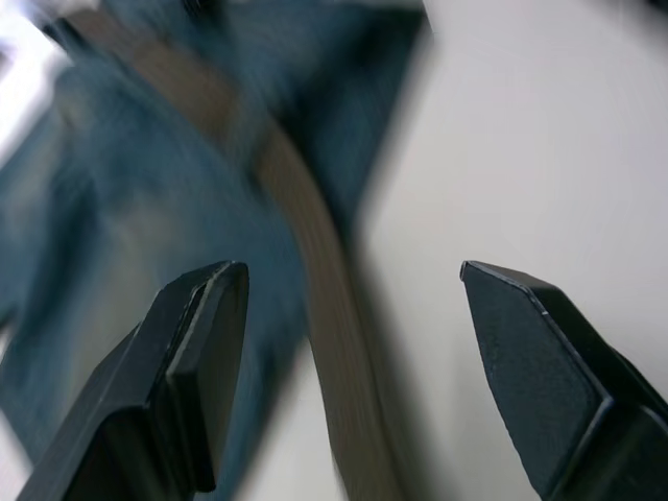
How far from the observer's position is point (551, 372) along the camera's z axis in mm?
64

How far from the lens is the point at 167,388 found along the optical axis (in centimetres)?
5.6

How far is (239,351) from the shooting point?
8.9 centimetres

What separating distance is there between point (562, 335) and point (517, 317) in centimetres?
1.2

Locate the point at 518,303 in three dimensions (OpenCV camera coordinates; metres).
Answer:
(0.034, 0.009, 0.073)

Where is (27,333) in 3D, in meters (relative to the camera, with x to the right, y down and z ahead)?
(-0.180, 0.049, 0.245)

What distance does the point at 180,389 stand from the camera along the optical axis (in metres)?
0.057

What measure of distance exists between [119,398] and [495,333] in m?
0.068

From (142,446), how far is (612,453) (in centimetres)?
6.4

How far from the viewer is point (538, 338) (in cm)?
6.7

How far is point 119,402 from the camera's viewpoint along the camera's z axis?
2.08 inches

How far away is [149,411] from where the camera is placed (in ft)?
0.173

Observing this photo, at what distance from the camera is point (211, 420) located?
6.3cm

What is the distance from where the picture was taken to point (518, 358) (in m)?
0.074

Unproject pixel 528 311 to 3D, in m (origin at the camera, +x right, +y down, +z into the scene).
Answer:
(0.034, 0.010, 0.070)
